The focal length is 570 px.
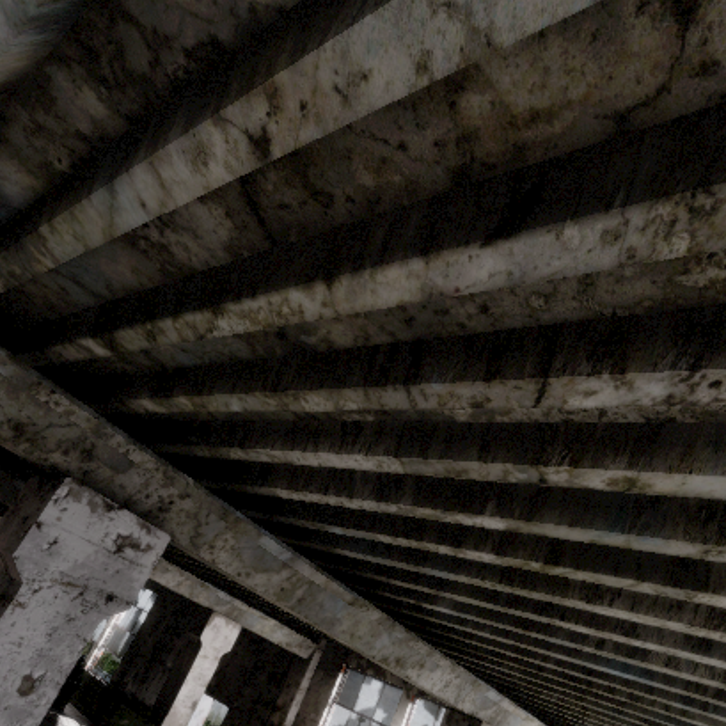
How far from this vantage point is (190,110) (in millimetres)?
1567

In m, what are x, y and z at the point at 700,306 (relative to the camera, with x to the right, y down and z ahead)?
(0.87, -0.13, 1.52)

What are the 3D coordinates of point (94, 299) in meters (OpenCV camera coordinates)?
(-1.37, -0.30, 2.95)

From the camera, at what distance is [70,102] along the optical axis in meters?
1.88

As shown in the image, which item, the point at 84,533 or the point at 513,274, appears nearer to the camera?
the point at 513,274

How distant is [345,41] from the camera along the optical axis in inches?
46.5

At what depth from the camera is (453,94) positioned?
1360mm

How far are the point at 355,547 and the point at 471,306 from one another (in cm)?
311

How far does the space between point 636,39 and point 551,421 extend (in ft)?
4.42

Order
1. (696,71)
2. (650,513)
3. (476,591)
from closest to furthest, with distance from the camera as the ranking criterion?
(696,71) < (650,513) < (476,591)

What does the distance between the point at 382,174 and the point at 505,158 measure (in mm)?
336

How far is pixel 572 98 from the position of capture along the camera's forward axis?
4.14 feet

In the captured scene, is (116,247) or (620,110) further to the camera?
(116,247)

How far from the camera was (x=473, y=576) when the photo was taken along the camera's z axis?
3.71 m

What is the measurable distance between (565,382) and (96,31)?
1.60 metres

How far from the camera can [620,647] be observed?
3839 mm

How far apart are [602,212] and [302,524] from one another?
3658 mm

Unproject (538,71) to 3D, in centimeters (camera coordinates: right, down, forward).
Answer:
(35, -57, 125)

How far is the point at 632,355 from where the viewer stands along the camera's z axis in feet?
5.19

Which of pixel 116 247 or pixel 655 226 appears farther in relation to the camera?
pixel 116 247

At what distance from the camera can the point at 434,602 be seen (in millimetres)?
4894

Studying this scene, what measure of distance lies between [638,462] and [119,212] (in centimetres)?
193

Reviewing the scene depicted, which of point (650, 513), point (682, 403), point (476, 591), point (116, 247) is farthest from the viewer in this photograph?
point (476, 591)
